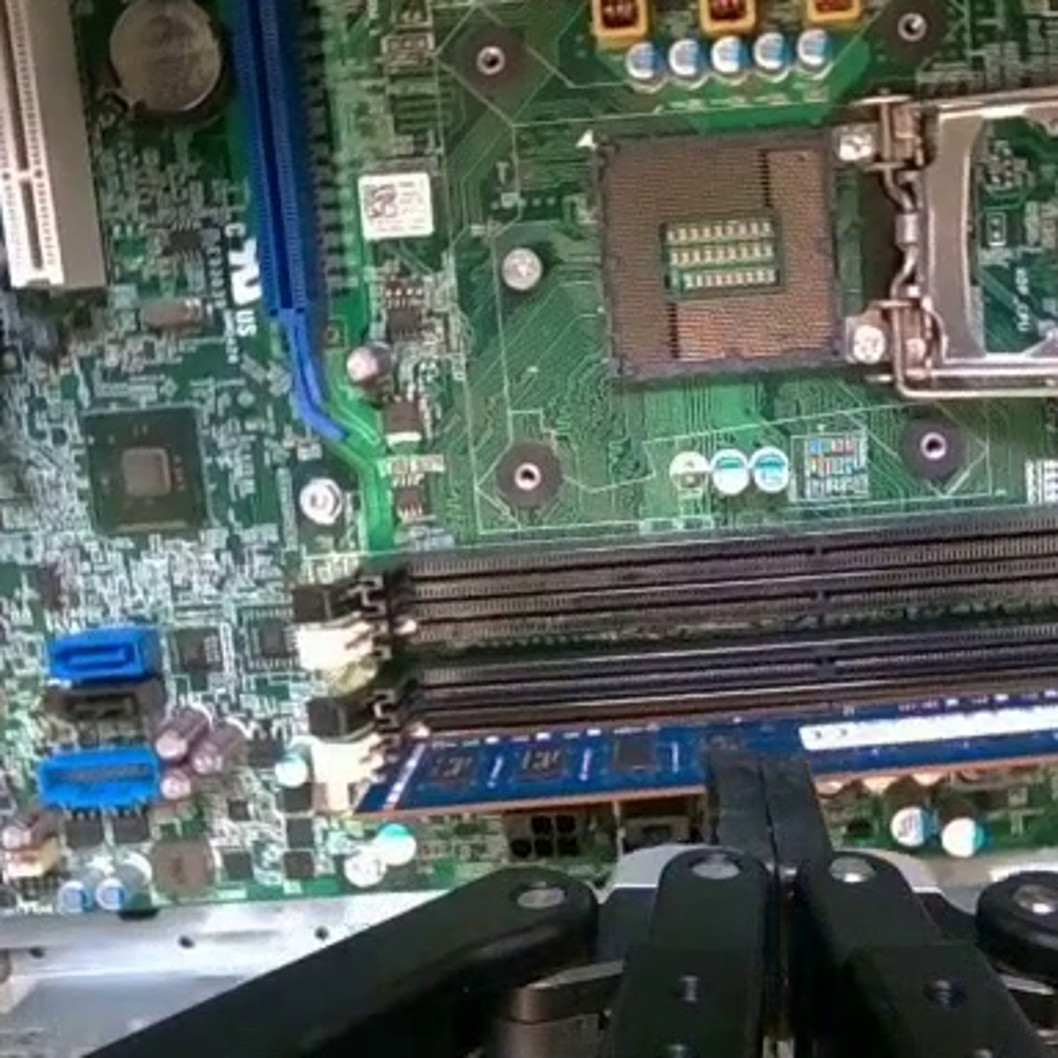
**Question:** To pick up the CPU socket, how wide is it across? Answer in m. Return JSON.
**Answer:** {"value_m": 0.040}

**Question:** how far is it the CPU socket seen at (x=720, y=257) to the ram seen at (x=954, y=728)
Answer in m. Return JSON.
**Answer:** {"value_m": 0.092}

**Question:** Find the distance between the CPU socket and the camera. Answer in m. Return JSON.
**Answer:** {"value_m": 0.198}

